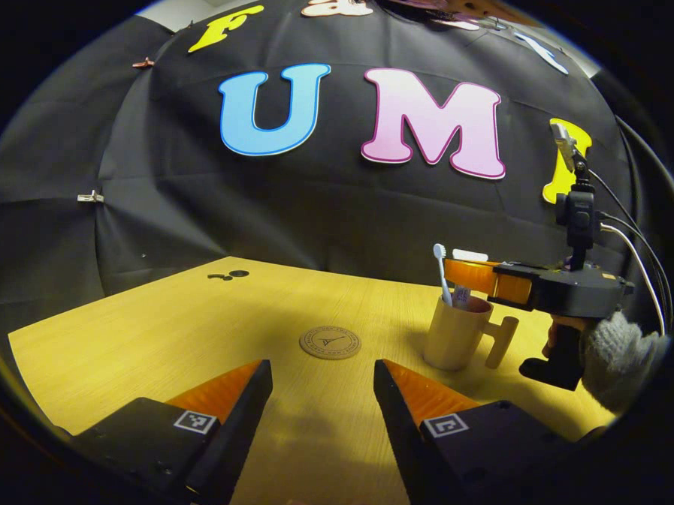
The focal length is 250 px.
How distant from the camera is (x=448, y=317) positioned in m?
0.27

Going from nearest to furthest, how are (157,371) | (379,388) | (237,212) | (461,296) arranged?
1. (379,388)
2. (157,371)
3. (461,296)
4. (237,212)

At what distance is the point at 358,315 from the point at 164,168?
2.530 ft

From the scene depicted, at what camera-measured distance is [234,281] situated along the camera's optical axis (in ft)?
1.82

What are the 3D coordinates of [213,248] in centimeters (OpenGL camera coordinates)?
(-41.6, 1.6, -73.4)

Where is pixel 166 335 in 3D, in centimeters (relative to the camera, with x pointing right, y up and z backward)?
(-26.1, -14.5, -28.1)

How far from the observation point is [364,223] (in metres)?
0.61

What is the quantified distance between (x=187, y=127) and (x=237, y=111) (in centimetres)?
19.5

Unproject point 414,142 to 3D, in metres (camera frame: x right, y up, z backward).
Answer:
(0.184, 0.293, -0.493)

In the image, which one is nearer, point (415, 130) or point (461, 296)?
point (461, 296)

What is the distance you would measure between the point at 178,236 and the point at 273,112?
0.53m

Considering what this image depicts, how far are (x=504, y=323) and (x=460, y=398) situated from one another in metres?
0.22

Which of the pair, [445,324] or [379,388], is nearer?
[379,388]

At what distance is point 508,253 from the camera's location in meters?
0.54

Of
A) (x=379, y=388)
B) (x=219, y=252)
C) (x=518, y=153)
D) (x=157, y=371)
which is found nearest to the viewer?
(x=379, y=388)

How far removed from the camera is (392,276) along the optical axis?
659 millimetres

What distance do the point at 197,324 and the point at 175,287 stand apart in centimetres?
19.8

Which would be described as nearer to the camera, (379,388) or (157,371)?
(379,388)

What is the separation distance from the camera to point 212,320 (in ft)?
1.18

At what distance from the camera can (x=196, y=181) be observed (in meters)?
0.62

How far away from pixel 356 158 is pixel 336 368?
0.50m

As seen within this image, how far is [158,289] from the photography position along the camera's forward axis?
43.7 cm

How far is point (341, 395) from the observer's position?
0.22m
